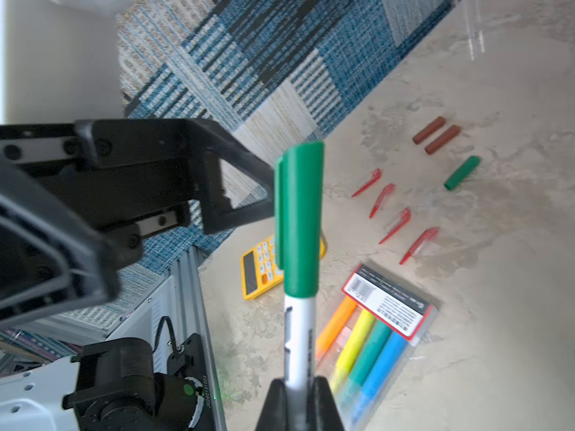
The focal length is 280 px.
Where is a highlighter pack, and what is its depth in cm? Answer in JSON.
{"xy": [380, 316], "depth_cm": 27.5}
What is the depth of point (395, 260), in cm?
31.4
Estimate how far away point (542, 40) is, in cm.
34.6
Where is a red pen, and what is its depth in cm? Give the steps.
Pixel: (429, 235)
Edge pixels: (400, 264), (437, 227)
Span in the image = sqrt((437 - 400)^2 + (264 - 227)^2) = 52 px
True span: about 5.5 cm
Distance from the camera = focal length * true span / span in the image = 280 * 5.5 / 52 = 29.6 cm
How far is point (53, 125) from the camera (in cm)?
11.5
